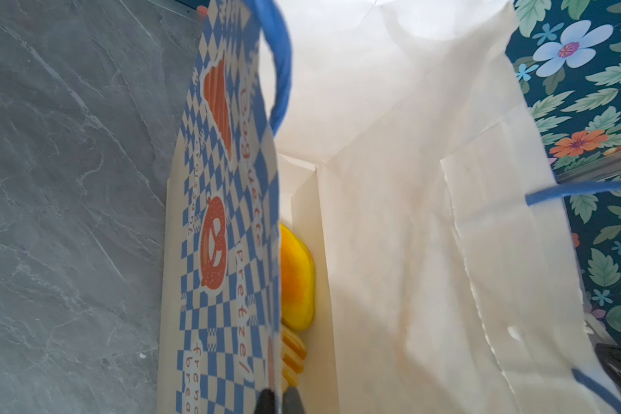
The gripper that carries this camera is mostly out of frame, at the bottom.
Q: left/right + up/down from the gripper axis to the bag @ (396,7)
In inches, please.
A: Go 2.2 in to the right and 4.3 in up.
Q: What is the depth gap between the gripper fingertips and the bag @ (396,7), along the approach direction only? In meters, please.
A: 0.117 m in the pointing direction.
